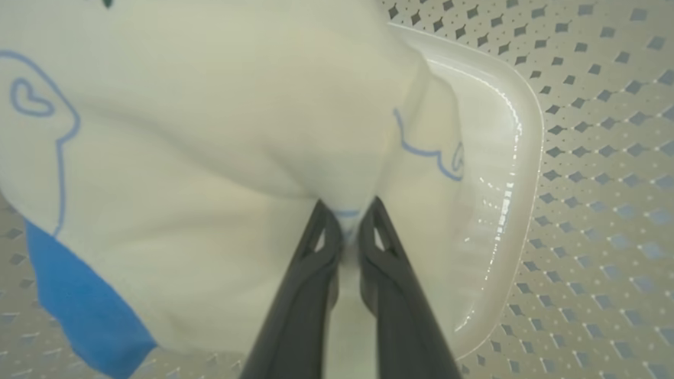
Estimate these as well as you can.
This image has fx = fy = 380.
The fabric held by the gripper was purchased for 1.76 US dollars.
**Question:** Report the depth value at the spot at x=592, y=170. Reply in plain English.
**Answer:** Around 0.145 m.

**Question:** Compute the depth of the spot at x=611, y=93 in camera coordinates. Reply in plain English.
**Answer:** It's roughly 0.135 m from the lens.

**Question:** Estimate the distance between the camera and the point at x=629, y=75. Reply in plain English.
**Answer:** Depth: 0.126 m.

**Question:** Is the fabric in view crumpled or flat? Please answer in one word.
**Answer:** Crumpled

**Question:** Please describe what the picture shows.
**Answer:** A dark two-fingered gripper holds a cream cloth with blue line designs and a blue section above a white, rounded container on a surface patterned with small diamond shapes.

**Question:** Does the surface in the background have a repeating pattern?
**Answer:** Yes, the background surface has a repeating pattern.

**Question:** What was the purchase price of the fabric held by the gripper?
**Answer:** 1.76 US dollars

